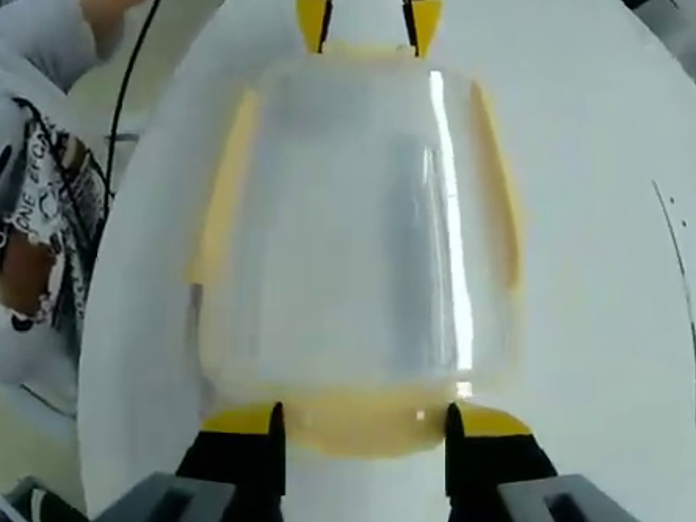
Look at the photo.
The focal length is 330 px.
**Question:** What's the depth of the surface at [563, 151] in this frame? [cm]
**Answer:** 26.3 cm

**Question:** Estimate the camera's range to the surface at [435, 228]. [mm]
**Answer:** 220 mm

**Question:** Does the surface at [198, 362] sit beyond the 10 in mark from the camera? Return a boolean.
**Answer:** false

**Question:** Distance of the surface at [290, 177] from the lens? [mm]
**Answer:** 233 mm

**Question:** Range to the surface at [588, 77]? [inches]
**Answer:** 12.8 in

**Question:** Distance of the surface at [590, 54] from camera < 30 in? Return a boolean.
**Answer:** true

